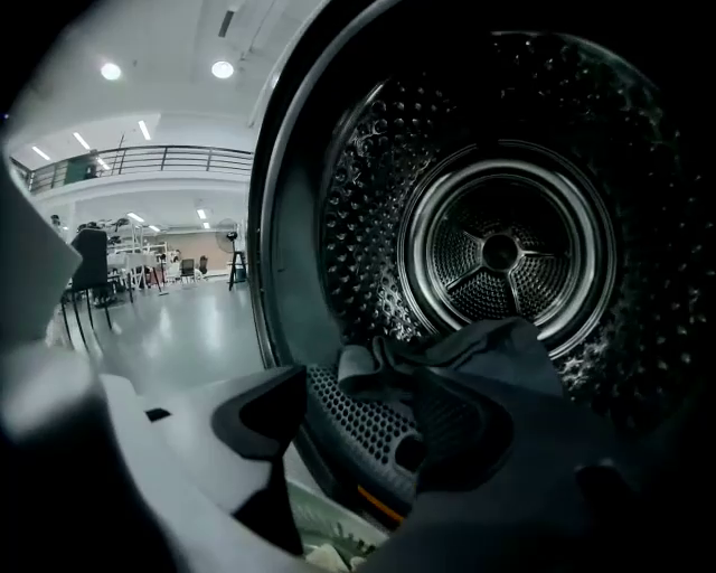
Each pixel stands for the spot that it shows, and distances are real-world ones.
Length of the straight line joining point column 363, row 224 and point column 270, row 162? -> about 11.6 inches
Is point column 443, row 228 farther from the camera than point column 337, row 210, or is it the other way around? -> point column 443, row 228
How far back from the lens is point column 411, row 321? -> about 19.4 inches
